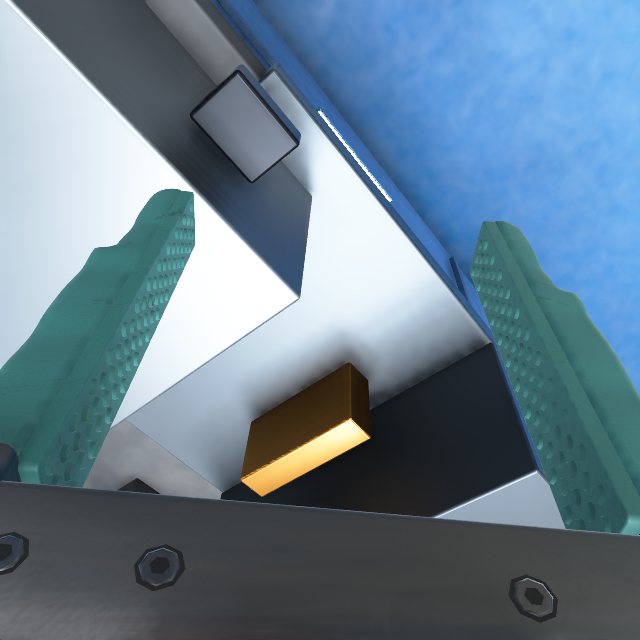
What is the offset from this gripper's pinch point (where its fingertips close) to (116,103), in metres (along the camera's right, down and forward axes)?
(-0.079, -0.054, 0.045)

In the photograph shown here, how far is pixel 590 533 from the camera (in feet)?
0.211

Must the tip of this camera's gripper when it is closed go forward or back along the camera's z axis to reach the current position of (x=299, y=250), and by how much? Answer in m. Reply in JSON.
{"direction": "forward", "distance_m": 0.116}

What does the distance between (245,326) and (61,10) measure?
0.466 feet

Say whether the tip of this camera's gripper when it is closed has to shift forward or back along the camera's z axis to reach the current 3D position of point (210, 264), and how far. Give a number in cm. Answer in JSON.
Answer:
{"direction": "forward", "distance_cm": 7.8}

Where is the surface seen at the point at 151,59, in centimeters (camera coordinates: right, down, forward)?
(-7.6, -11.8, 26.0)

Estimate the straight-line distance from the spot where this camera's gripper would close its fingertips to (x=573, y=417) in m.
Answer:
0.089

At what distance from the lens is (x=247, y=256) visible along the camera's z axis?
24.2cm

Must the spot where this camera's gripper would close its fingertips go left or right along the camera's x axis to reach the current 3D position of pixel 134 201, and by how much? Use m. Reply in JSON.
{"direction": "left", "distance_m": 0.079}

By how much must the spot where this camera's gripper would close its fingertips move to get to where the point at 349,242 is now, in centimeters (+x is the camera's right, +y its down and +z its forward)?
(1.4, -2.4, 20.1)

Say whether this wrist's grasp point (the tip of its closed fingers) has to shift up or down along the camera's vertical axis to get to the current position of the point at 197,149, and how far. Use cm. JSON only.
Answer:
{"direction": "up", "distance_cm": 4.8}

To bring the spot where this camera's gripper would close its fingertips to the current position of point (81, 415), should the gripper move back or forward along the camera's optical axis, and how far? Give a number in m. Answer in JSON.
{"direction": "back", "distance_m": 0.074}

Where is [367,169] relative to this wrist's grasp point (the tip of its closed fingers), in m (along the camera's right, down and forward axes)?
(0.068, -0.204, 0.710)

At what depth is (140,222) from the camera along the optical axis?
141 millimetres

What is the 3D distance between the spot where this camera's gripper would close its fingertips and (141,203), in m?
0.102

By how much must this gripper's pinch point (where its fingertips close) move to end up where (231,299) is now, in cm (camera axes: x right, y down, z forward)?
(-4.4, 1.6, 8.8)

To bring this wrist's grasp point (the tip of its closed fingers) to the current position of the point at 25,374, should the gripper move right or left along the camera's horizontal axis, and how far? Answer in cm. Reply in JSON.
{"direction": "left", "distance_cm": 5.1}

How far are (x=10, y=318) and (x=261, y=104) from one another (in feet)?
0.491

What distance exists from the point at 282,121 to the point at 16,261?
0.423ft

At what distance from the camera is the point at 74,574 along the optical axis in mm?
55
